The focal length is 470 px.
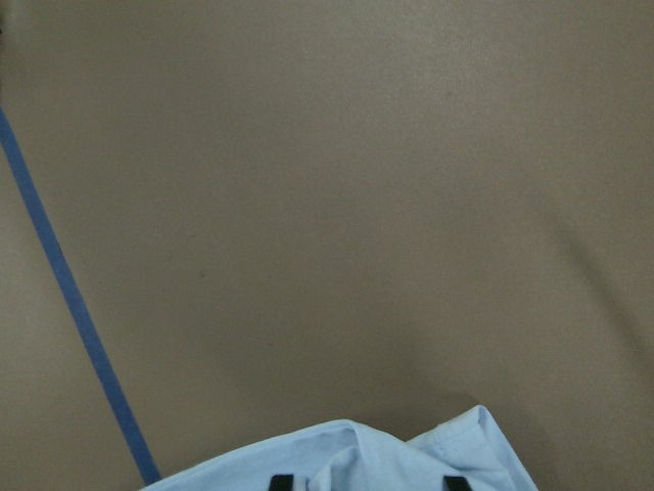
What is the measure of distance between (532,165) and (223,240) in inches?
6.02

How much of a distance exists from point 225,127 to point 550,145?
158 mm

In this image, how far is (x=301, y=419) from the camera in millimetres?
223

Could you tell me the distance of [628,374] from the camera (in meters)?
0.196

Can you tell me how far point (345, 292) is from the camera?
0.224 meters

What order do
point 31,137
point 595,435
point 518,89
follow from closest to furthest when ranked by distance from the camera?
point 595,435 → point 518,89 → point 31,137

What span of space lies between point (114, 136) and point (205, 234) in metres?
0.078

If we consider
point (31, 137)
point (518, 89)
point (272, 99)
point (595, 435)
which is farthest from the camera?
point (31, 137)

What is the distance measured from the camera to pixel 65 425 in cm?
25.3

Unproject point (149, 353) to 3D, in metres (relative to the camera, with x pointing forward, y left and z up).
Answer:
(0.246, 0.093, -0.057)

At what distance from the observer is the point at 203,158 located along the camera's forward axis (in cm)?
24.8

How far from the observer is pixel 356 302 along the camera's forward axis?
22.1 centimetres

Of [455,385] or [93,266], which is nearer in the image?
[455,385]

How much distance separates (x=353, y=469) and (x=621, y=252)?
14.9 centimetres

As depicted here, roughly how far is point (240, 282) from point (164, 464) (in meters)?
0.099

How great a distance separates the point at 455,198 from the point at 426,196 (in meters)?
0.013

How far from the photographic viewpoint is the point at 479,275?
209 millimetres

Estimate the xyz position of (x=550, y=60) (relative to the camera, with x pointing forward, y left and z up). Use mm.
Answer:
(215, -101, 84)

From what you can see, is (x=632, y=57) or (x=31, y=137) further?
(x=31, y=137)

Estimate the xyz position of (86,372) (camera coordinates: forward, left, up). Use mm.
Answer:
(253, 130, -69)

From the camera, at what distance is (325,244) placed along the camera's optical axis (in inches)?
9.05

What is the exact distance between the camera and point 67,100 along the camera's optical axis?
26.8 cm

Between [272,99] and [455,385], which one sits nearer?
[455,385]
